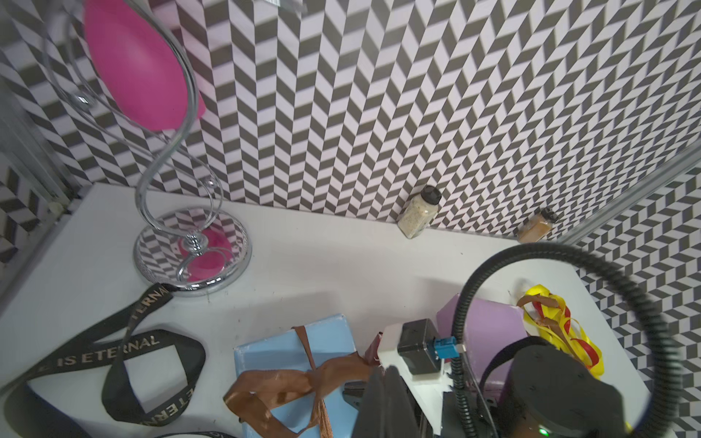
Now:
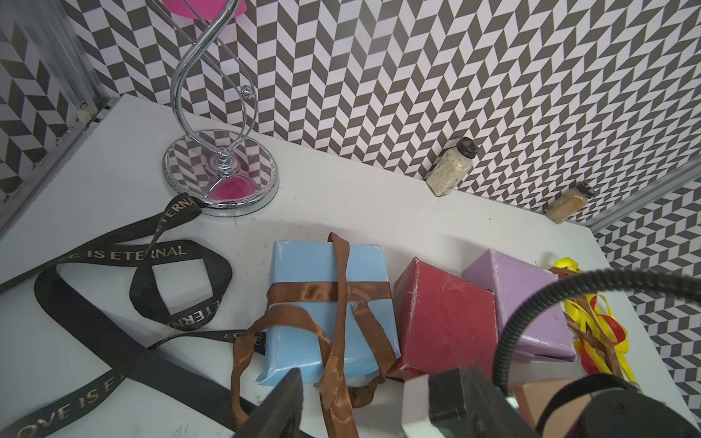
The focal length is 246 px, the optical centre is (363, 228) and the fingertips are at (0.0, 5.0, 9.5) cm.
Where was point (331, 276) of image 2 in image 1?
[298, 360]
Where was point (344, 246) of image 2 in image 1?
[303, 334]
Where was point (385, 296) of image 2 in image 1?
[354, 371]
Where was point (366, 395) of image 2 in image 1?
out of view
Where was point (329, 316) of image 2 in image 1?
[296, 405]
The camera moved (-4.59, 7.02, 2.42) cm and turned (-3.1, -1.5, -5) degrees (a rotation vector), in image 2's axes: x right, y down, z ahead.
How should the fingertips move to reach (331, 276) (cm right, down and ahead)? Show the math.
In image 1: (298, 360)
Lens distortion: small, but non-square pixels can throw off triangulation
Depth ~ 28.4 cm
Right of the camera ~ -3.7 cm
Down from the camera ~ 5.3 cm
Offset = (right, down, depth) - fingertips = (-3.7, 5.3, 28.4) - (0.0, 5.0, 9.5) = (-3.7, 0.3, 18.9) cm
Would the fingertips close on that exact spot? no
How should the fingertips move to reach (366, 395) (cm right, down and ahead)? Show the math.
In image 1: out of view, so can't triangulate
Depth ~ 29.0 cm
Right of the camera ~ 0.3 cm
Down from the camera ~ 18.5 cm
Offset = (right, down, depth) - fingertips = (0.3, 18.5, 29.0) - (0.0, 5.0, 9.5) = (0.3, 13.5, 19.5) cm
Would the fingertips close on that exact spot? no
